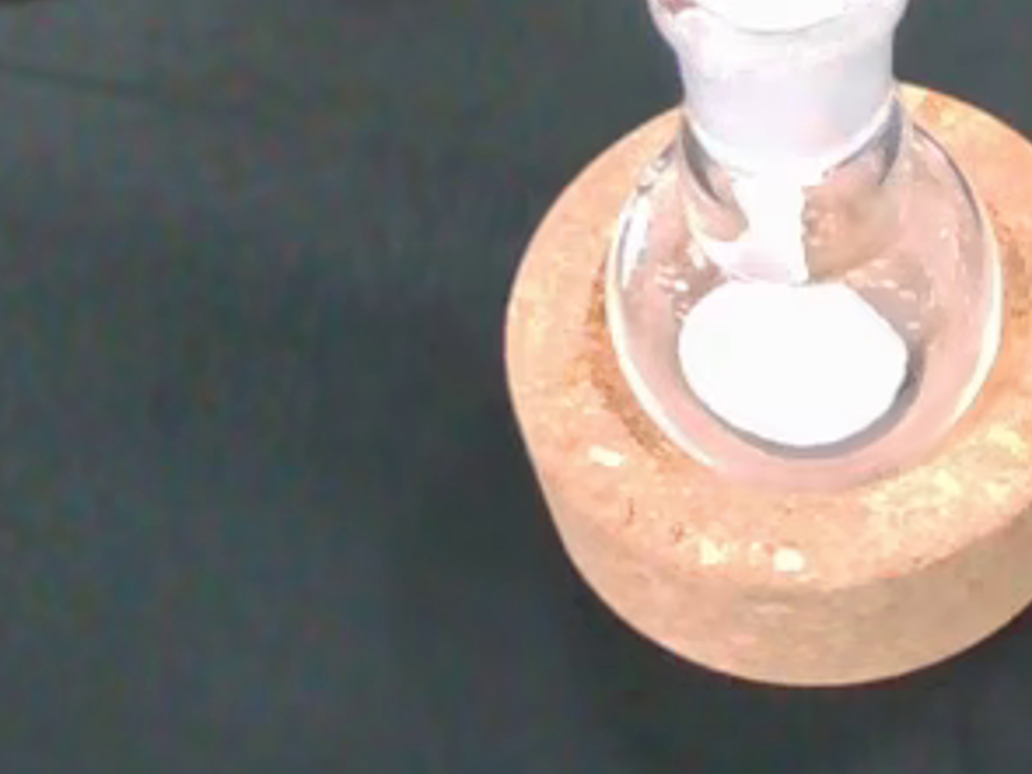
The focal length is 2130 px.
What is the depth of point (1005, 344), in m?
0.269
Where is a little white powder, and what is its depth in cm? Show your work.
Location: (792, 362)
Edges: (683, 362), (906, 370)
Span in pixels = sqrt((906 - 683)^2 + (370 - 362)^2) = 223 px
True span ≈ 2.8 cm
Depth = focal length * true span / span in pixels = 2130 * 2.8 / 223 = 26.7 cm
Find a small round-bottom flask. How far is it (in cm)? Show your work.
Location: (806, 292)
Edges: (620, 227), (988, 227)
Span in pixels = 988 - 620 = 368 px
True span ≈ 4.6 cm
Depth = focal length * true span / span in pixels = 2130 * 4.6 / 368 = 26.6 cm
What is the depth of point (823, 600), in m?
0.262
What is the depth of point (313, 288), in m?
0.317
